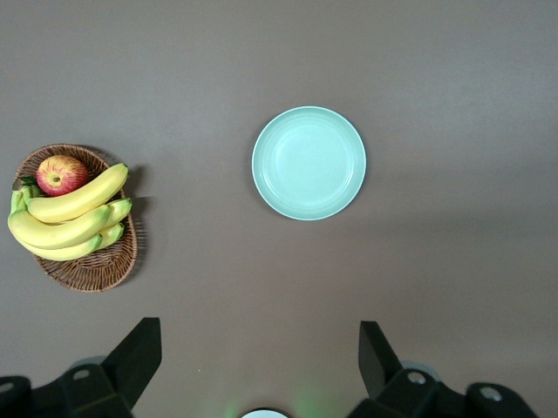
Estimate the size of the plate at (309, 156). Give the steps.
Physical size ≈ 19.7 cm
Opposite edges: (309, 106), (309, 219)
Apparent size = 219 - 106 = 113 px
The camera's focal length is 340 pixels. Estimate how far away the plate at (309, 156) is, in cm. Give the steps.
Distance = focal length · physical size / apparent size = 340 · 19.7 / 113 = 59.3 cm
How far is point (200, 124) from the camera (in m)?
0.606
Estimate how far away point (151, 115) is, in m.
0.604
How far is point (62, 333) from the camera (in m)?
0.695
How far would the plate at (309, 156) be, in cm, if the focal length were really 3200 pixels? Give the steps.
Distance = focal length · physical size / apparent size = 3200 · 19.7 / 113 = 557.9 cm
